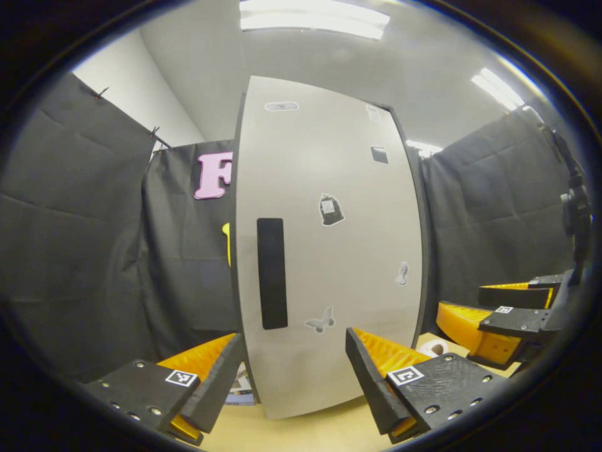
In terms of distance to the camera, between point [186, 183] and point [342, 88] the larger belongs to point [342, 88].
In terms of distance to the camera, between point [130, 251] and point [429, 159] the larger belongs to point [429, 159].
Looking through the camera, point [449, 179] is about 917 millimeters away.
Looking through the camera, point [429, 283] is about 822 millimeters away.
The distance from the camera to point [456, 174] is 881 millimeters.
